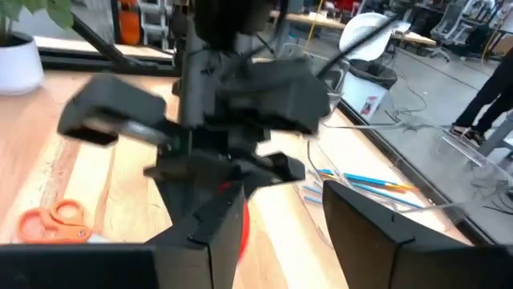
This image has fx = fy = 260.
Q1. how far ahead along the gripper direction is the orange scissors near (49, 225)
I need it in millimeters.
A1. 132 mm

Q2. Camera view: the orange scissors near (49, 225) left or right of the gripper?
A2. left

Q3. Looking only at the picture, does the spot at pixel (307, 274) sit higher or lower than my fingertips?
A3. lower

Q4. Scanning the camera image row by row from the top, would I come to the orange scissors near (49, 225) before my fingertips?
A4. no

